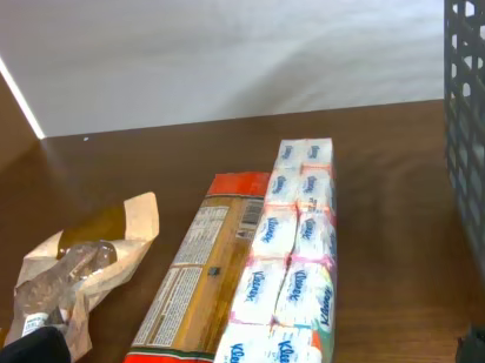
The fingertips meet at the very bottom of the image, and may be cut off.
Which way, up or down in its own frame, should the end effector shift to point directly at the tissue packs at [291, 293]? down
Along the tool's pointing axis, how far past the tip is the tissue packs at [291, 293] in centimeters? 11.2
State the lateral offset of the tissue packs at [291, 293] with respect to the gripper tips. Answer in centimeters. right 1.1
